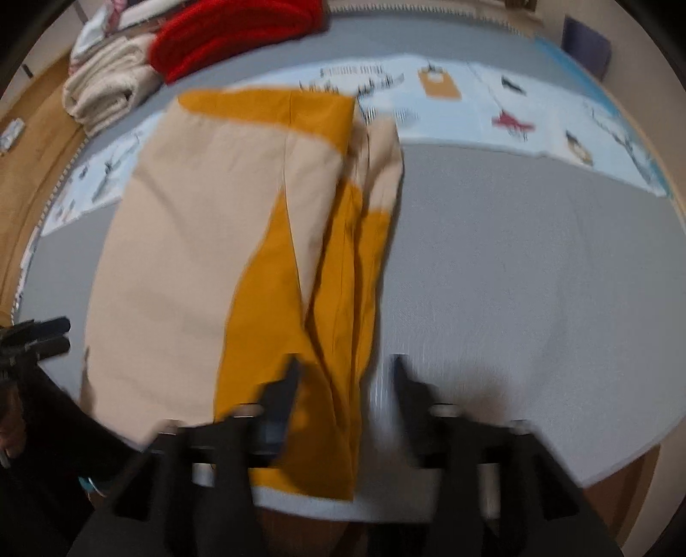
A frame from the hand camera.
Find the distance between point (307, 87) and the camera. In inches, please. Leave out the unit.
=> 14.4
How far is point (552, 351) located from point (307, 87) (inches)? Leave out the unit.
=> 20.5
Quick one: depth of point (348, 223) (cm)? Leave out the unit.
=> 19.3
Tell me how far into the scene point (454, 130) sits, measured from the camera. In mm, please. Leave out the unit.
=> 279
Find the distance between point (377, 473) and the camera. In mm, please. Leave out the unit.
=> 168
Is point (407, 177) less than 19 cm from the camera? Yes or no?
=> no
